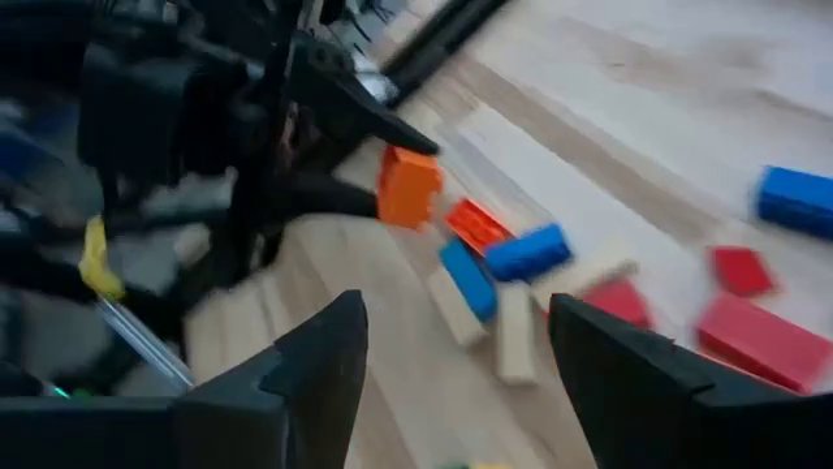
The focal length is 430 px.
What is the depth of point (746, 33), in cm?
34.9
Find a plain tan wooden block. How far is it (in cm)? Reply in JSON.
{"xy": [464, 325], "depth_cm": 35.6}
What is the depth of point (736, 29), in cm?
35.6
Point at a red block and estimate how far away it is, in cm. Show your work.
Location: (745, 279)
Edges: (716, 271), (767, 271)
Span in pixels = 767 − 716 = 51 px
Real span ≈ 3.1 cm
Depth = focal length × real span ÷ span in pixels = 430 × 3.1 ÷ 51 = 26.1 cm
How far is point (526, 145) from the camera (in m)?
0.422
